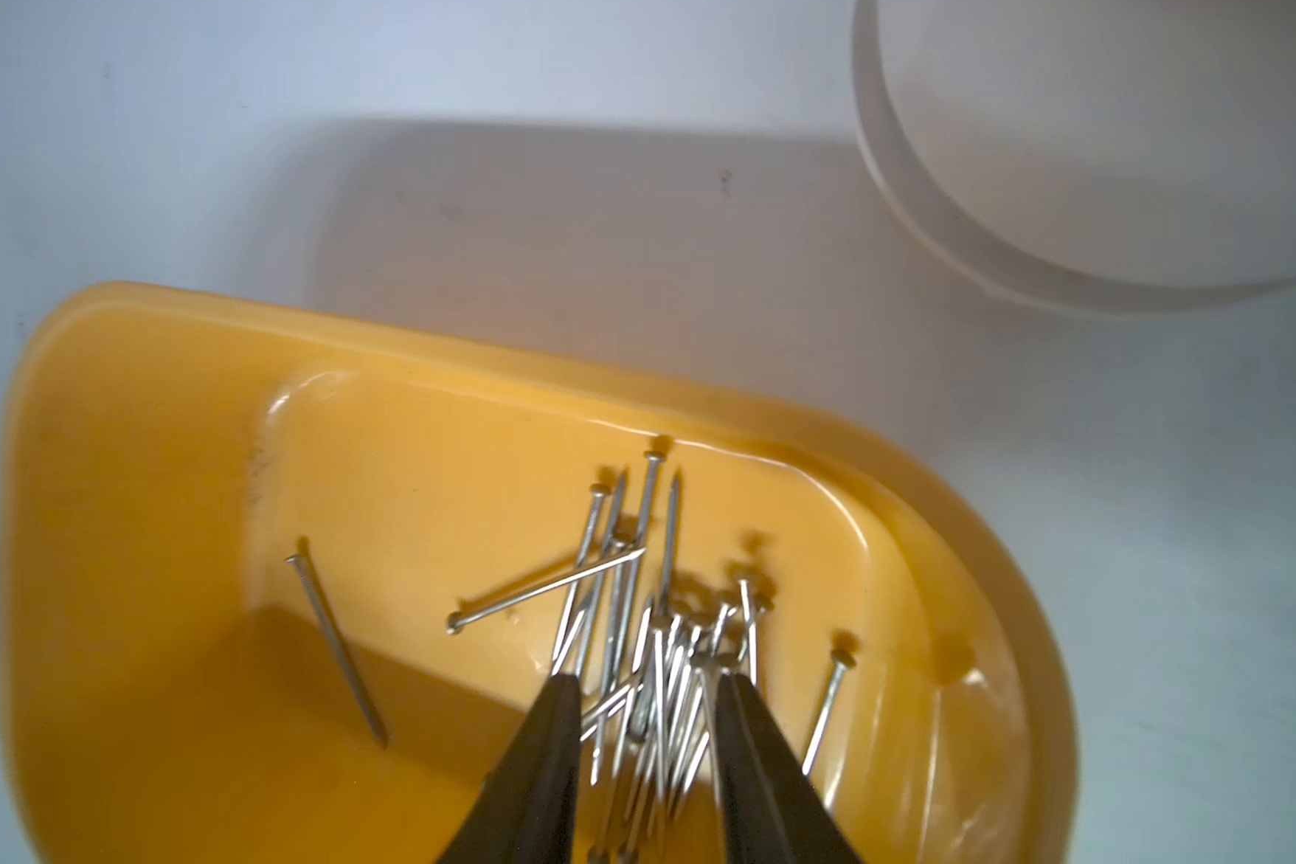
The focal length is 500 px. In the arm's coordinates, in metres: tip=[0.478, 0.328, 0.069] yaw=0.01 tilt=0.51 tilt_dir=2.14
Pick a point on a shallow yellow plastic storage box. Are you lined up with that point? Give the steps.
Shallow yellow plastic storage box: at (212, 429)
Spot straight below the gripper: (696, 597)
Error right in the image ≈ -0.158 m
Error up in the image ≈ 0.043 m
Image right, in the arm's axes = (cos(yaw), sin(yaw)) = (cos(0.01), sin(0.01)) = (1.000, 0.010)
Image up, in the arm's axes = (-sin(yaw), cos(yaw)) = (-0.010, 1.000)
Move = error right × image right + error up × image up = -0.158 × (1.000, 0.010) + 0.043 × (-0.010, 1.000) = (-0.158, 0.041) m
Target = tip + move = (0.478, 0.328) + (-0.158, 0.041) = (0.320, 0.369) m
Length of the move = √((-0.158)² + 0.041²) = 0.163 m
Lined up (within 0.02 m)? 0.163 ≥ 0.02, so no
